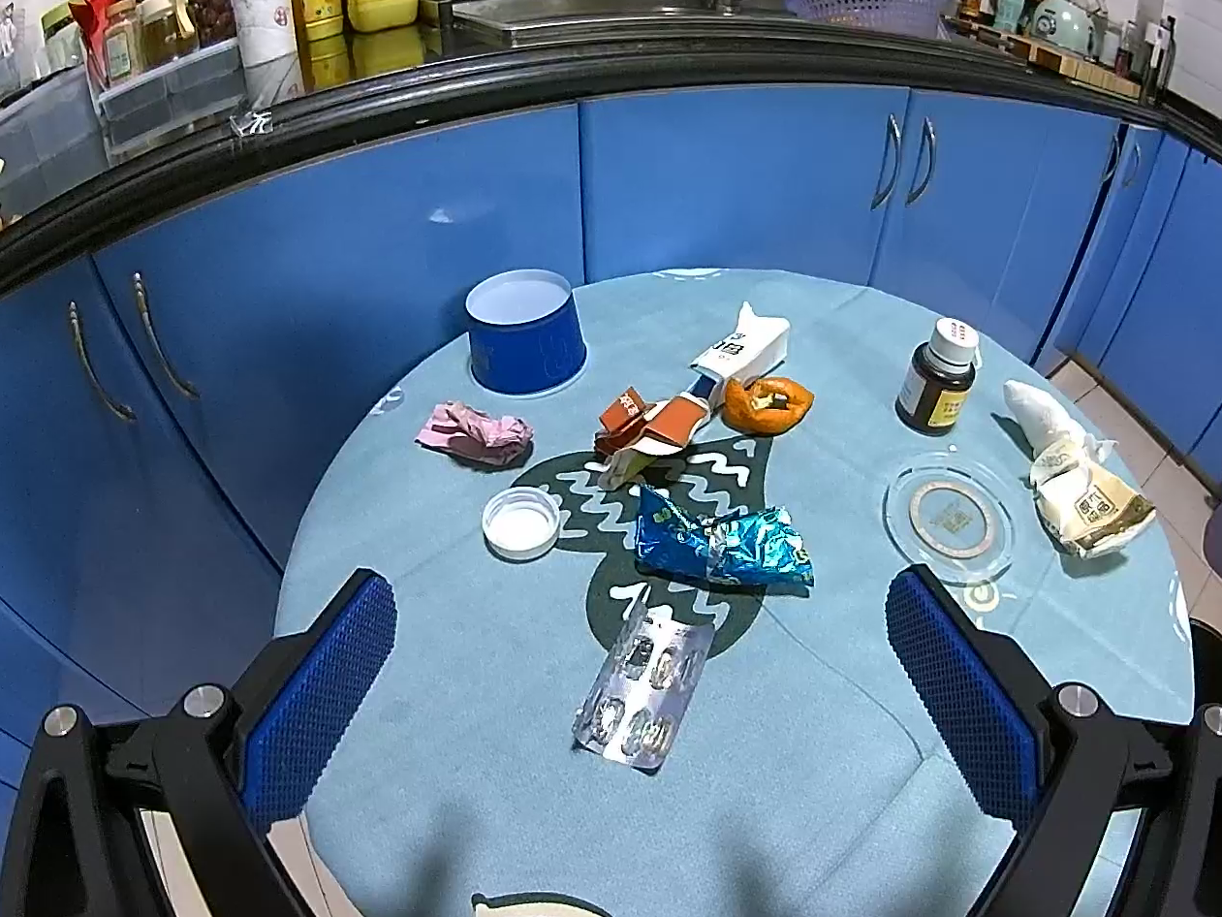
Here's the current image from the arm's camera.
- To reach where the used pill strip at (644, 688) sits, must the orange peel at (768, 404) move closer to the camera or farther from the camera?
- closer
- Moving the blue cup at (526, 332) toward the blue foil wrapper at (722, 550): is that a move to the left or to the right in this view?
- right
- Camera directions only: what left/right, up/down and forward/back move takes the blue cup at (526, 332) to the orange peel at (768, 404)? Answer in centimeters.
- right by 14.8 centimetres; down by 4.4 centimetres; forward by 0.8 centimetres
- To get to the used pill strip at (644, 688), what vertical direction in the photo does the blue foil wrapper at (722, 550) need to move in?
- down
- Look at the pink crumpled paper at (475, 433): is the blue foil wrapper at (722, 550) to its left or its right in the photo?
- right
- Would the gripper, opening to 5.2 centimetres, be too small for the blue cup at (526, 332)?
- yes
